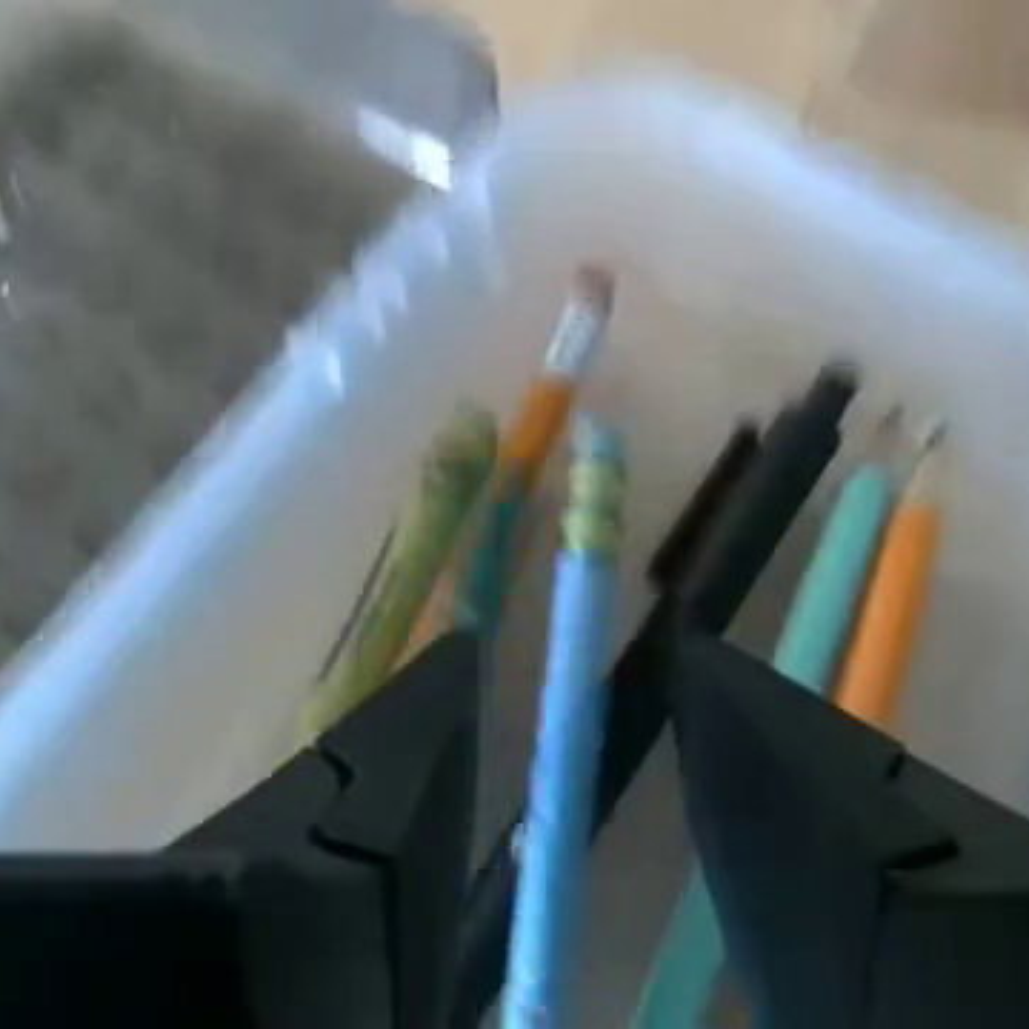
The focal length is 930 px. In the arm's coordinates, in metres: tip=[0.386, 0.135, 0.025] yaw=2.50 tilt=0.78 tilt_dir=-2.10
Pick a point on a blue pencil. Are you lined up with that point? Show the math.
Blue pencil: at (561, 713)
Where the gripper would land if lowered straight down: (594, 694)
Gap right in the picture ≈ -0.004 m
Gap up in the picture ≈ -0.002 m
Picture right, in the arm's axes = (cos(yaw), sin(yaw)) = (cos(2.50), sin(2.50)) = (-0.801, 0.598)
Picture up, in the arm's axes = (-sin(yaw), cos(yaw)) = (-0.598, -0.801)
Move = gap right * picture right + gap up * picture up = -0.004 * (-0.801, 0.598) + (-0.002) * (-0.598, -0.801) = (0.004, -0.001) m
New position = tip + move = (0.386, 0.135) + (0.004, -0.001) = (0.390, 0.134) m
Distance to move = sqrt(0.004^2 + (-0.001)^2) = 0.004 m
Lined up (within 0.02 m)? 0.004 < 0.02, so yes
